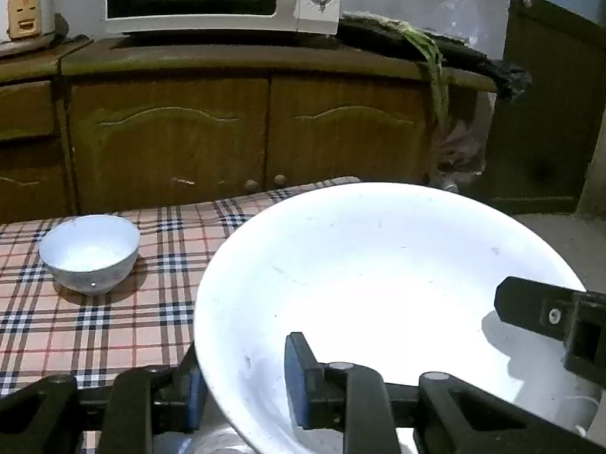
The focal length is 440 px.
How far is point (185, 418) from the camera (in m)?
0.10
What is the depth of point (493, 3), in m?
1.19
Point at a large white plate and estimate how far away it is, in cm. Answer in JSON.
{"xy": [376, 312], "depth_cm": 19.6}
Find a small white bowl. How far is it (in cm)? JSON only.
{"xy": [90, 253], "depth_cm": 56.2}
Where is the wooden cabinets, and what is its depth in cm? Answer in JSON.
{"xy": [172, 142], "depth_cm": 80.6}
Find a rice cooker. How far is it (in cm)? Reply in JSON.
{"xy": [2, 8], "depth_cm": 72.2}
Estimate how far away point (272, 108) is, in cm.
80.4
